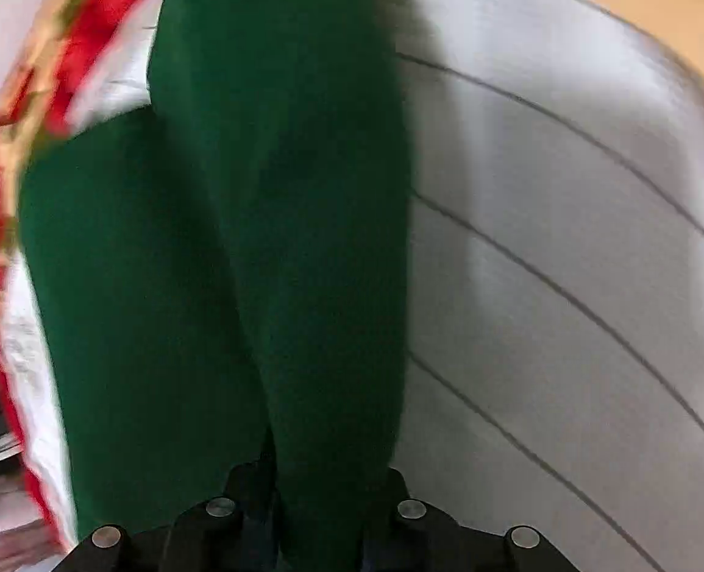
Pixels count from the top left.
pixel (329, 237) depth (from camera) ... 8.1 centimetres.
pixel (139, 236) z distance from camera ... 12.2 centimetres.
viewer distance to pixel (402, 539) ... 6.5 centimetres.
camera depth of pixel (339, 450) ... 7.8 centimetres.
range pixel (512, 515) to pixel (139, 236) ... 16.7 centimetres.
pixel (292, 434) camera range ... 8.0 centimetres.
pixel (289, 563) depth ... 7.5 centimetres.
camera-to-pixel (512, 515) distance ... 10.0 centimetres.
